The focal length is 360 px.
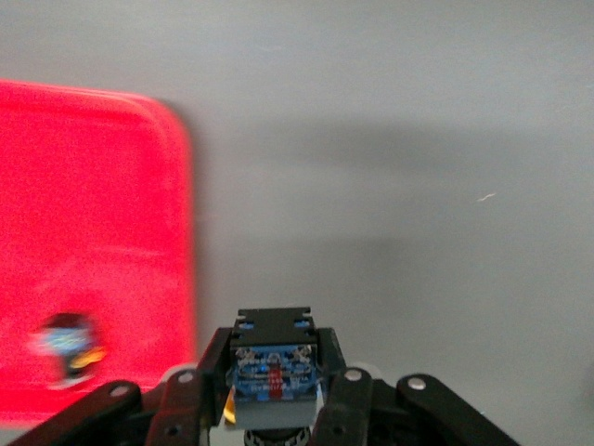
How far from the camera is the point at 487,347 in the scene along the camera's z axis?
37.0 cm

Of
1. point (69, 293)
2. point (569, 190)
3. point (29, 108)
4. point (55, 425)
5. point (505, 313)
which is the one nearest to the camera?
point (55, 425)

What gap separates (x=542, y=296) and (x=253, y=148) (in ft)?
1.005

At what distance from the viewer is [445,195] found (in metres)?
0.297

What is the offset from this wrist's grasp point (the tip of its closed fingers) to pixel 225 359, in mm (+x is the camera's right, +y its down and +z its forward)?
(-19, -10, -23)

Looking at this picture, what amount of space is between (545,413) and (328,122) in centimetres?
42.3

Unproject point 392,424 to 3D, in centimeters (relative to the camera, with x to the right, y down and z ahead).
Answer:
(2.7, 5.8, 10.5)

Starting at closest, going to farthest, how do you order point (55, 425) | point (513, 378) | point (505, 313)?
point (55, 425) → point (505, 313) → point (513, 378)

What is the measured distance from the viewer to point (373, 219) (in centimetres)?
30.5

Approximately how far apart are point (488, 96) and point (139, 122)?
259mm

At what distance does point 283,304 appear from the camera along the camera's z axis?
34.0 cm

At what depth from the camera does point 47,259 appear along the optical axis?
1.021 feet

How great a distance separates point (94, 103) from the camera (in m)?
0.250

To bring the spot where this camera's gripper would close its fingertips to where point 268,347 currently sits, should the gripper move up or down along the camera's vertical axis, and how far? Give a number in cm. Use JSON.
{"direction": "up", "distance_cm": 1.9}

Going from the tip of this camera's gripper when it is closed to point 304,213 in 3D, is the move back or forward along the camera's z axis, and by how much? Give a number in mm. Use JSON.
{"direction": "forward", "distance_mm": 137}

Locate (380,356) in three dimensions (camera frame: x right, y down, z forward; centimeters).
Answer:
(8.4, 13.4, 37.1)

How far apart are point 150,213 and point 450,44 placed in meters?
0.260

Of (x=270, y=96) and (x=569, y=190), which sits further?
(x=569, y=190)

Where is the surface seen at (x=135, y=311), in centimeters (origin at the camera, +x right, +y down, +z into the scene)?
(-15.4, 7.9, 33.6)

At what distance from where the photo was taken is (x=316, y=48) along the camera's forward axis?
25.0 centimetres

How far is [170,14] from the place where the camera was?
23.8 centimetres

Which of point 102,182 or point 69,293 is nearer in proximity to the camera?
point 102,182

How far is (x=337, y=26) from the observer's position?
9.62 inches

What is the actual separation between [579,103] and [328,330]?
26.8 cm

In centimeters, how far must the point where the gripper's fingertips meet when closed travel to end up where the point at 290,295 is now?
17.2

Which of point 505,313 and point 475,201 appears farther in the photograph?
point 505,313

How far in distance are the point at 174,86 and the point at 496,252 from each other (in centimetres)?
30.1
